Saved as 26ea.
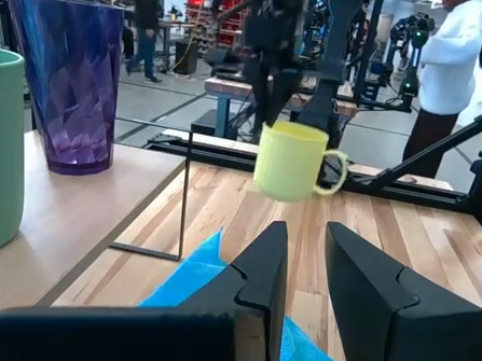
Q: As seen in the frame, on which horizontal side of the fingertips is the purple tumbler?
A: Left
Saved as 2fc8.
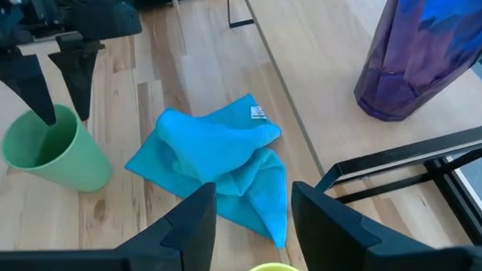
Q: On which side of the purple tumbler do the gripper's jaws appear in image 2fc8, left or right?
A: Left
